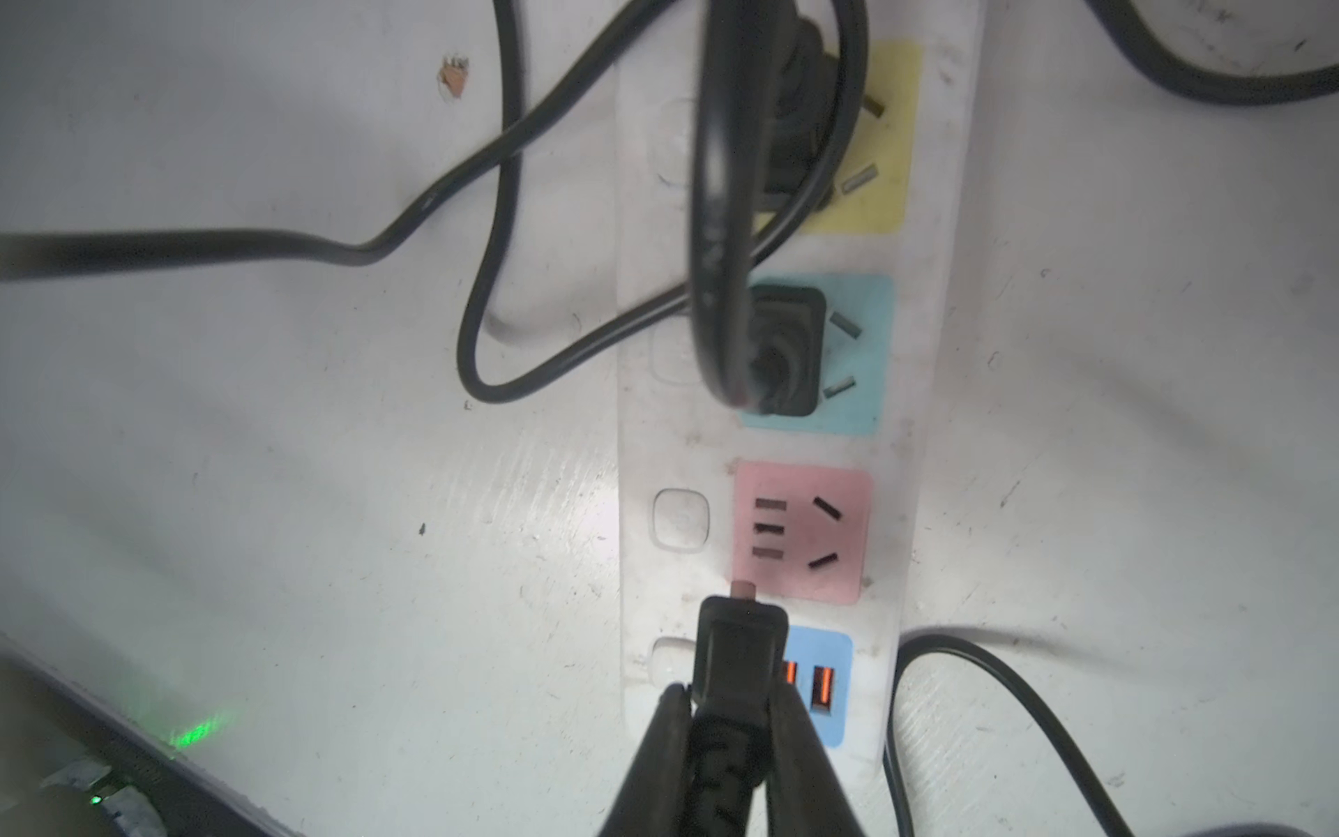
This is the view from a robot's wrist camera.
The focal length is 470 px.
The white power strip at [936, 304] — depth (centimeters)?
10.6 centimeters
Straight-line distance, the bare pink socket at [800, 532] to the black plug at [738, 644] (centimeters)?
3.8 centimeters
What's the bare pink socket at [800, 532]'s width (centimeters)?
3.4 centimeters
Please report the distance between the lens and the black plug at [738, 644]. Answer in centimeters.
9.4 centimeters
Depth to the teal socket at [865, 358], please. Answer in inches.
4.4 inches
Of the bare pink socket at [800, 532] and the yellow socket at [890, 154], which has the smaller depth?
the yellow socket
